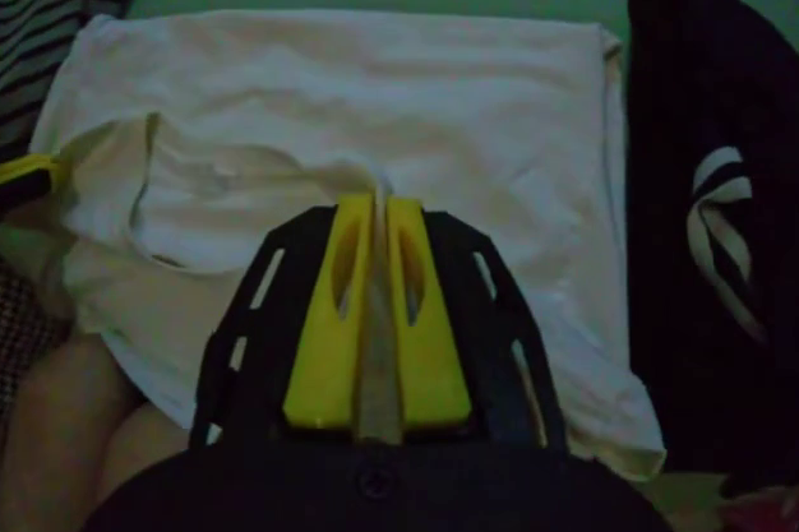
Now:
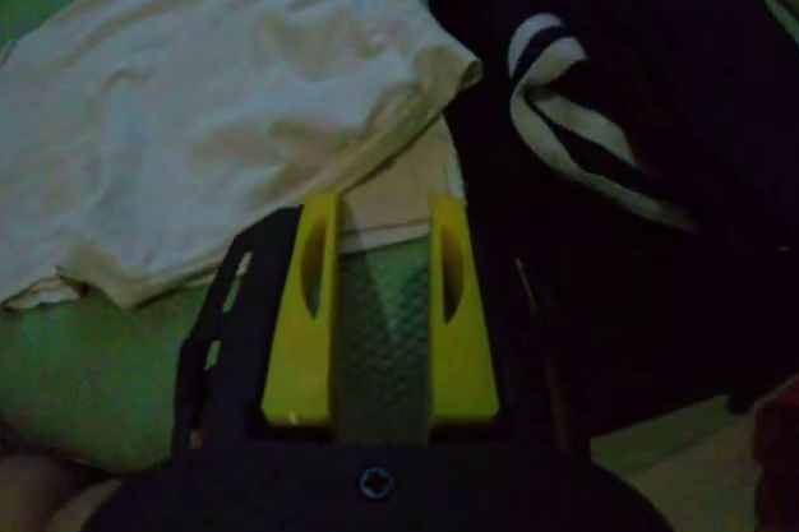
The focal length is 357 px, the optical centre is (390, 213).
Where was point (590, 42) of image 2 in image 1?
[755, 184]
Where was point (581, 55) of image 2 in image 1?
[749, 194]
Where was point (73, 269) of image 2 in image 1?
moved
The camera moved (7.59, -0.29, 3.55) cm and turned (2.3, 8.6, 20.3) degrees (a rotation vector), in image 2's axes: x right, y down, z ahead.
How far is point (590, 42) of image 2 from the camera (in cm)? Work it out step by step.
Same point in image 1: (755, 184)
Lens distortion: too large to triangulate
Depth ≈ 12.1 cm
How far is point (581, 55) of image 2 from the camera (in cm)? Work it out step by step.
Same point in image 1: (749, 194)
Lens distortion: too large to triangulate
Depth ≈ 12.1 cm
